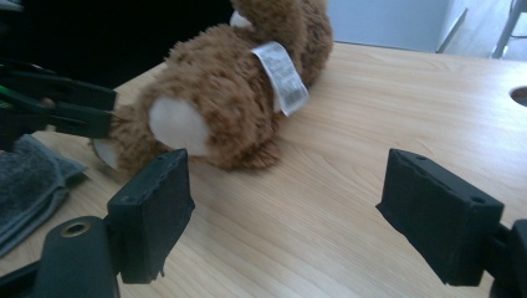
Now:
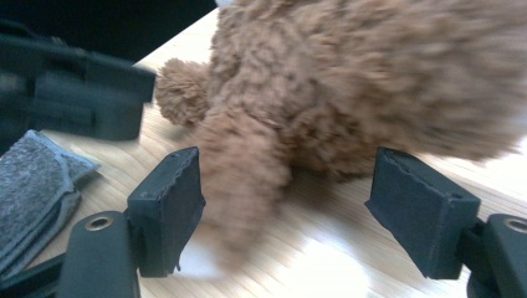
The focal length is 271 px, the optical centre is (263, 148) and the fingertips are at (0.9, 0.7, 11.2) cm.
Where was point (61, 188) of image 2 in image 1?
[54, 183]
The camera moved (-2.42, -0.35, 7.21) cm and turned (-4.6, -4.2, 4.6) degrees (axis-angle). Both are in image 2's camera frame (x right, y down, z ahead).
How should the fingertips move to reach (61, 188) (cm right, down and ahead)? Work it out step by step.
Match in image 1: (54, 183)
Lens distortion: small
Corrected for the turn = (54, 183) rotated by (4.6, 4.2, -4.6) degrees = (88, 175)
Disparity in x = 88 − 61 = 27 px
Pixels from centre = 88 − 263 = -175 px
Depth = (focal length × move right − pixels from centre × move ahead) ÷ disparity = (271 × (-2.42) − (-175) × 7.21) ÷ 27 = (-655.82 − (-1261.75)) ÷ 27 = 605.93 ÷ 27 = 22.4 cm
Right of the camera = (x − centre x) × depth ÷ focal length = (61 − 263) × 22.4 ÷ 271 = -16.7 cm
Down from the camera = (y − centre y) × depth ÷ focal length = (188 − 148) × 22.4 ÷ 271 = 3.3 cm
From the fingertips = (right, down, depth) − fingertips = (-16.7, 3.3, 22.4) − (0.9, 0.7, 11.2) = (-17.6, 2.6, 11.2) cm
Between the fingers? no
